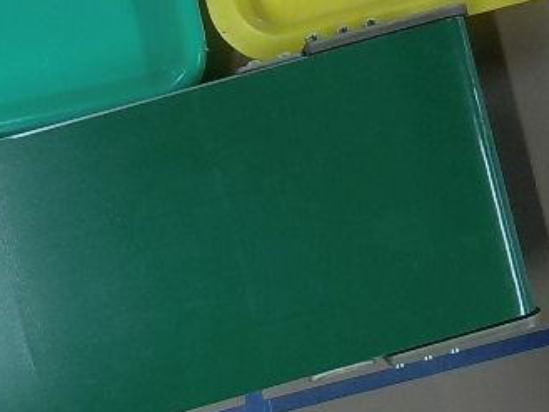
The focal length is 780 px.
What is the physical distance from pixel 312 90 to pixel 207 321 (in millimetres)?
120

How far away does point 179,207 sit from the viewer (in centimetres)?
36.8

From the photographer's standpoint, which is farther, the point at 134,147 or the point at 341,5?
the point at 341,5

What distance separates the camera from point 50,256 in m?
0.37

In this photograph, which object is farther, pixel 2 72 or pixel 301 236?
pixel 2 72

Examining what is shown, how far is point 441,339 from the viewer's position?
0.38 m

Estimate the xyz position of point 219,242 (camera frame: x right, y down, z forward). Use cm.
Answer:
(-2.6, 1.8, 36.9)

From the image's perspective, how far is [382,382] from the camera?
44.9cm

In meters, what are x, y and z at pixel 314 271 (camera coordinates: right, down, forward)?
(0.019, 0.031, 0.372)

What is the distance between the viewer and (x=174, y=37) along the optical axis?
41.8 cm

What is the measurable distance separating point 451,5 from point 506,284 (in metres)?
0.14

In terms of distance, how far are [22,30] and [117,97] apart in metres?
0.07

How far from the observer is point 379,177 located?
37.3 cm

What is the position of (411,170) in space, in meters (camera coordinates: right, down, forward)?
(0.065, -0.017, 0.374)

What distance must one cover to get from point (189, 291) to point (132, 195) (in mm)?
52

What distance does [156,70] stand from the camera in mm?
428

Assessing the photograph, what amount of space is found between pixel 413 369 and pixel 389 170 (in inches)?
5.43

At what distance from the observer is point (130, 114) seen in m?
0.37

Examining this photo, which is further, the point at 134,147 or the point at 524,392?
the point at 524,392

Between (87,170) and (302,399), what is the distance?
0.18 meters

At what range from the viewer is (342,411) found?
44.9 centimetres
